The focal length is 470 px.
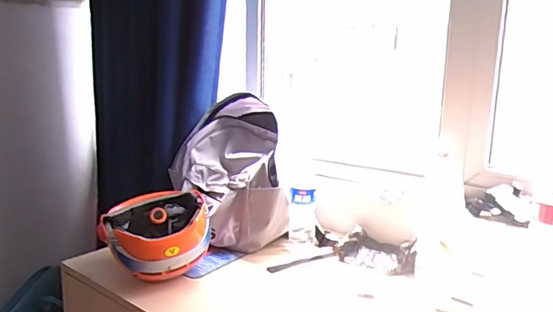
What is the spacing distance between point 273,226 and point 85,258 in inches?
17.58

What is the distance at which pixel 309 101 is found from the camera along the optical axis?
1.32 m

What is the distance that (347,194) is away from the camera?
1.20 metres

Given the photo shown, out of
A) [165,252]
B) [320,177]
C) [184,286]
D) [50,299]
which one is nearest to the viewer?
[165,252]

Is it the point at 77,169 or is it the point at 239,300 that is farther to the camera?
the point at 77,169

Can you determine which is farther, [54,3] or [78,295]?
[54,3]

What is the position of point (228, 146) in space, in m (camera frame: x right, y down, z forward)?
(-0.135, -0.027, 1.345)

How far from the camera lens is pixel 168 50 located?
4.443 ft

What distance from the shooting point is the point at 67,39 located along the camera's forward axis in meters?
1.85

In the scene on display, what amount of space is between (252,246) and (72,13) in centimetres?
127.9

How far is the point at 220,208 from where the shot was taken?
118.0 centimetres

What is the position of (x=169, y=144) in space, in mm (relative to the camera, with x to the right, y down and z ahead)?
(-314, -33, 1399)

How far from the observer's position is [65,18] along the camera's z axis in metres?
1.84

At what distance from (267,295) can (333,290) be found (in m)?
0.16

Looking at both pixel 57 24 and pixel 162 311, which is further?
pixel 57 24

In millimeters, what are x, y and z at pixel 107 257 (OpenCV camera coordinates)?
(-397, 237, 1114)

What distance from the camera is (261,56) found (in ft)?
5.10

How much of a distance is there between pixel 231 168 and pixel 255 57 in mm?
433

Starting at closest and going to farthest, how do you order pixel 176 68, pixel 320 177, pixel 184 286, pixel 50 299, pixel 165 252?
pixel 165 252, pixel 184 286, pixel 320 177, pixel 176 68, pixel 50 299

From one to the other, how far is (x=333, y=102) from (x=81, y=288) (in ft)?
2.60

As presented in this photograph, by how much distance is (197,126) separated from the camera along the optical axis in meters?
1.36

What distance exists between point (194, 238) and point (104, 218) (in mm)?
208

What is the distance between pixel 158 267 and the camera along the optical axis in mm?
930
